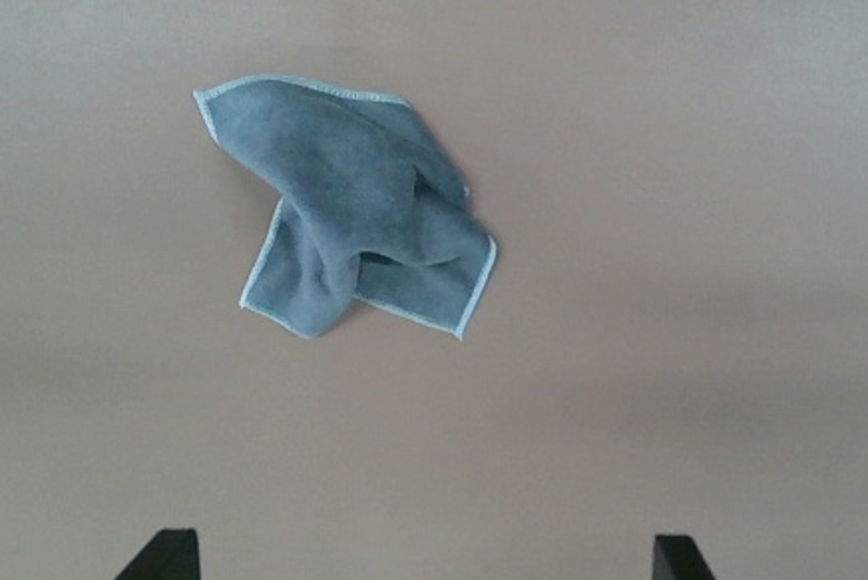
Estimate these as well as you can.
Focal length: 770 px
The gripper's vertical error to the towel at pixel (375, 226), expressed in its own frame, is 5 centimetres up.
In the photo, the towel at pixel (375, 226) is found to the left of the gripper.
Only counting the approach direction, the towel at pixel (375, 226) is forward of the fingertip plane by 36 centimetres.
